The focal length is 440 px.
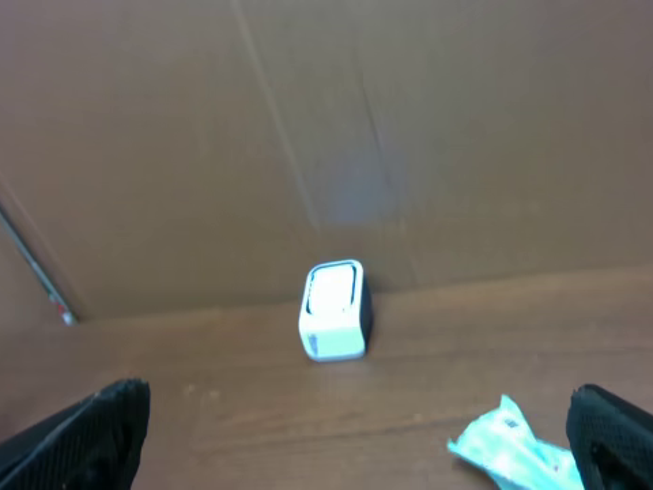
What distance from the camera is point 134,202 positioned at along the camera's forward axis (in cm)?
84.5

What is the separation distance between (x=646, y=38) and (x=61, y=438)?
610mm

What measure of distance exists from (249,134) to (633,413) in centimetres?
66.7

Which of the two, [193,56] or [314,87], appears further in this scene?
[193,56]

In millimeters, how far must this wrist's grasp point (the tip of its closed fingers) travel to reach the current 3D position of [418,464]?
394

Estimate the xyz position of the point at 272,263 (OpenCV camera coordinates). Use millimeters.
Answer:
(-94, 33, 802)

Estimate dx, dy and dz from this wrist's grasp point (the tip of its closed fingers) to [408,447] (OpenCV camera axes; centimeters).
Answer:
(8.0, 17.7, 36.1)

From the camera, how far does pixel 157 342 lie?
2.740 ft

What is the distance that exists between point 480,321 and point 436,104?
298mm

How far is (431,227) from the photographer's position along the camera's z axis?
661 millimetres

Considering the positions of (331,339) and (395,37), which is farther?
(331,339)

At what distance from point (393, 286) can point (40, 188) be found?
0.730 metres

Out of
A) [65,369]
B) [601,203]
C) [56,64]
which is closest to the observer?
[601,203]

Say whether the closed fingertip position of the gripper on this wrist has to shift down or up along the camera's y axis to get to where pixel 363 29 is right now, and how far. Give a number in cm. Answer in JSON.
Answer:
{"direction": "up", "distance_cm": 30.8}

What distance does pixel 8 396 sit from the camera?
0.838 meters

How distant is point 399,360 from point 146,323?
22.63 inches

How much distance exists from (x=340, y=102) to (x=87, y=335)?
2.414 ft

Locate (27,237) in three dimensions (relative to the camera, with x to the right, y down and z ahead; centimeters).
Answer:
(-65.6, -1.7, 101.7)

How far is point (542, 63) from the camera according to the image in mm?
504

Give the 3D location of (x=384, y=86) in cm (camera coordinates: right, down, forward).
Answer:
(7.8, -21.1, 58.0)

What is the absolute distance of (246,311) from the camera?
828 mm

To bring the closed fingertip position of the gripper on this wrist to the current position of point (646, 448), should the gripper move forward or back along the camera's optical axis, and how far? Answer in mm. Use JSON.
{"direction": "back", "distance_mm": 29}

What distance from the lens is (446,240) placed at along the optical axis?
0.663 metres

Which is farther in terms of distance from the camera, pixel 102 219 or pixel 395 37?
pixel 102 219

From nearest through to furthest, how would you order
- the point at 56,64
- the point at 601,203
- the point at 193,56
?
the point at 601,203 → the point at 193,56 → the point at 56,64

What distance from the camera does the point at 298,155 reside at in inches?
26.59

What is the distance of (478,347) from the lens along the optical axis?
54.6cm
